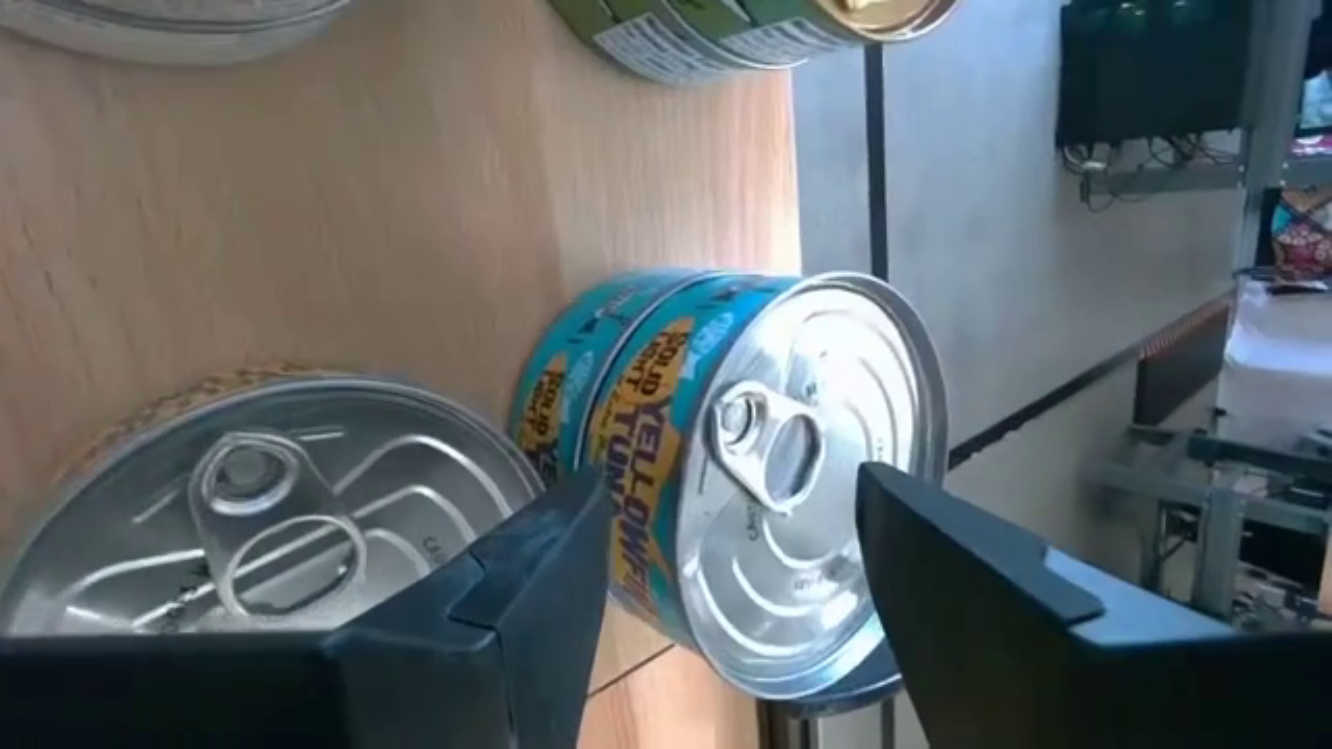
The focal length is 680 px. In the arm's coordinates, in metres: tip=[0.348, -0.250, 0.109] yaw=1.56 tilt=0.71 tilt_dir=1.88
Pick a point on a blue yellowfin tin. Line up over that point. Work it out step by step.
Blue yellowfin tin: at (719, 500)
Where the gripper would land: (706, 475)
Error right in the image ≈ 0.004 m
Error up in the image ≈ -0.005 m
Image right, in the arm's axes = (cos(yaw), sin(yaw)) = (cos(1.56), sin(1.56)) = (0.011, 1.000)
Image up, in the arm's axes = (-sin(yaw), cos(yaw)) = (-1.000, 0.011)
Move = error right × image right + error up × image up = 0.004 × (0.011, 1.000) + (-0.005) × (-1.000, 0.011) = (0.005, 0.004) m
New position = tip + move = (0.348, -0.250) + (0.005, 0.004) = (0.353, -0.246) m
Distance to move = √(0.005² + 0.004²) = 0.006 m
Already lined up (within 0.02 m)? 0.006 < 0.02, so yes
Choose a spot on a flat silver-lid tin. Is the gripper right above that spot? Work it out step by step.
Flat silver-lid tin: at (261, 523)
Where the gripper would land: (706, 475)
Error right in the image ≈ -0.062 m
Error up in the image ≈ -0.003 m
Image right, in the arm's axes = (cos(yaw), sin(yaw)) = (cos(1.56), sin(1.56)) = (0.011, 1.000)
Image up, in the arm's axes = (-sin(yaw), cos(yaw)) = (-1.000, 0.011)
Move = error right × image right + error up × image up = -0.062 × (0.011, 1.000) + (-0.003) × (-1.000, 0.011) = (0.002, -0.062) m
New position = tip + move = (0.348, -0.250) + (0.002, -0.062) = (0.350, -0.312) m
Distance to move = √(0.002² + (-0.062)²) = 0.062 m
Lined up (within 0.02 m)? 0.062 ≥ 0.02, so no
